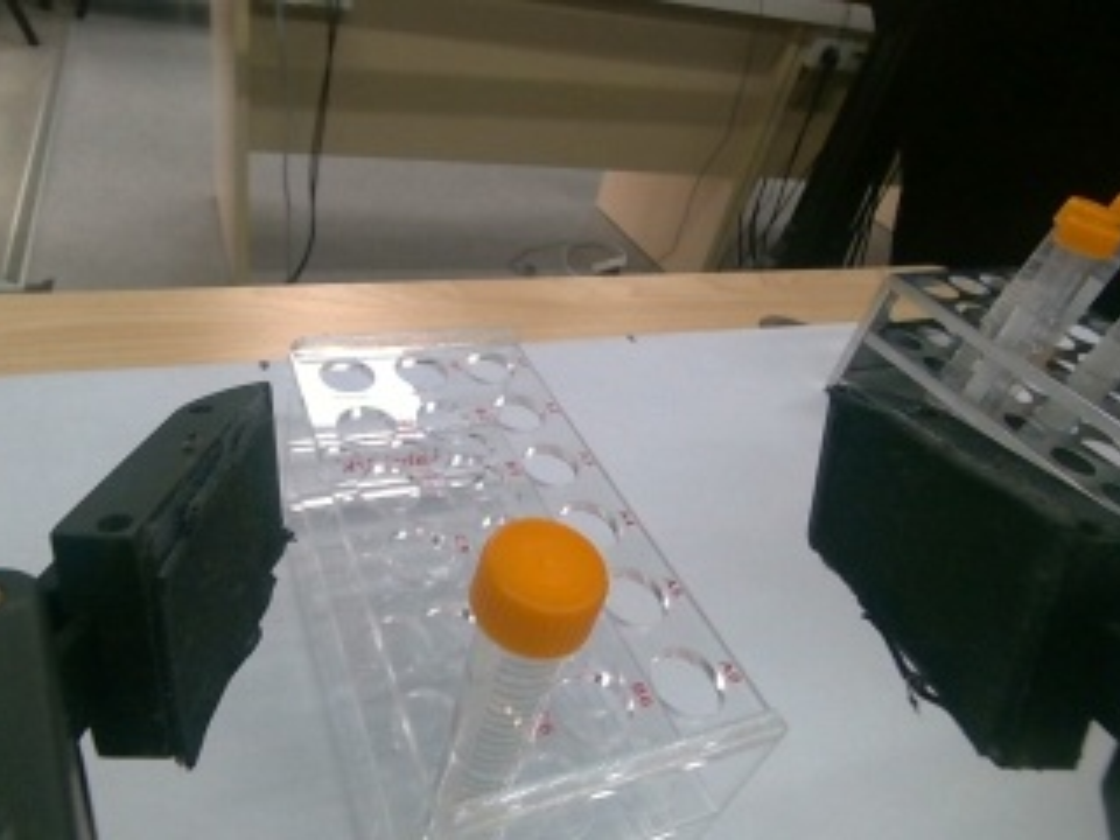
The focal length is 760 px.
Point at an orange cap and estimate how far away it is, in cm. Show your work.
Position in the image: (537, 589)
Endpoints: (516, 654), (559, 527)
Size in pixels = √((559 − 516)² + (654 − 527)²) = 134 px
Actual size ≈ 2.1 cm
Depth = focal length × actual size ÷ size in pixels = 760 × 2.1 ÷ 134 = 11.9 cm
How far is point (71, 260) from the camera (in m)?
1.677
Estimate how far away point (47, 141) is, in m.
2.140
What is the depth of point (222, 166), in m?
1.766
